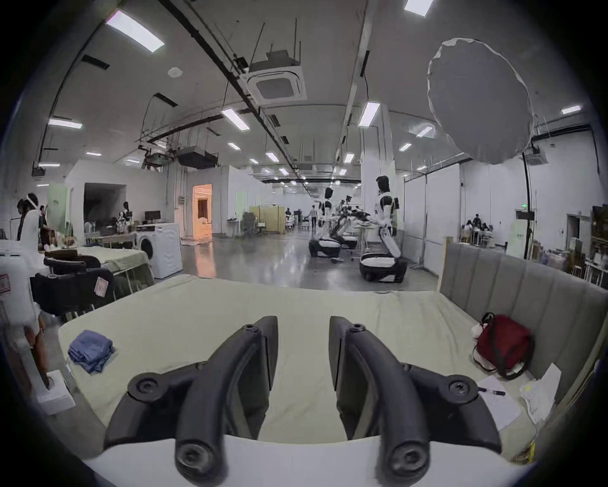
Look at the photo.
Question: Which has more distance from the camera: pixel (328, 248) or pixel (366, 262)?
Answer: Pixel (328, 248)

Question: please estimate depth for pixel (234, 149)
No need to be exact.
Answer: About 7.4 metres

Question: Please report the distance between the lens and pixel (374, 161). No need to be exact.
Answer: About 5.4 metres

Question: How much depth separates pixel (385, 125) from pixel (216, 179)? No need to be exact.
Answer: About 1.6 metres

Question: Pixel (330, 124) — depth? No need to be exact.
Answer: About 6.6 metres

Question: Taking depth into account, what's the distance between pixel (234, 149) and pixel (385, 125)? No need to be exact.
Answer: About 6.6 metres

Question: How far from pixel (330, 124) is pixel (328, 248)? No need to be exact.
Answer: About 5.9 metres

